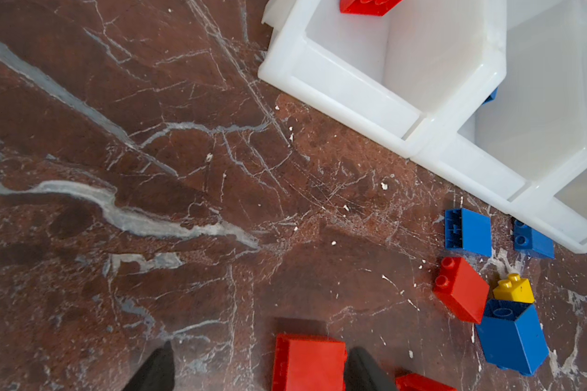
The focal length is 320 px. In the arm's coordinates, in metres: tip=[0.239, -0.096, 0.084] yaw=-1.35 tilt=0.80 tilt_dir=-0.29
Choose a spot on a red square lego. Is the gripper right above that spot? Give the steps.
Red square lego: at (309, 358)
Going straight down, the gripper lands at: (187, 322)
Error right in the picture ≈ 0.064 m
Error up in the picture ≈ -0.021 m
Picture right, in the arm's axes = (cos(yaw), sin(yaw)) = (cos(-1.35), sin(-1.35)) = (0.219, -0.976)
Picture up, in the arm's axes = (-sin(yaw), cos(yaw)) = (0.976, 0.219)
Move = error right × picture right + error up × picture up = 0.064 × (0.219, -0.976) + (-0.021) × (0.976, 0.219) = (-0.006, -0.067) m
Goal = tip + move = (0.239, -0.096) + (-0.006, -0.067) = (0.233, -0.163) m
Length of the move = √((-0.006)² + (-0.067)²) = 0.067 m
Lined up (within 0.02 m)? 0.067 ≥ 0.02, so no
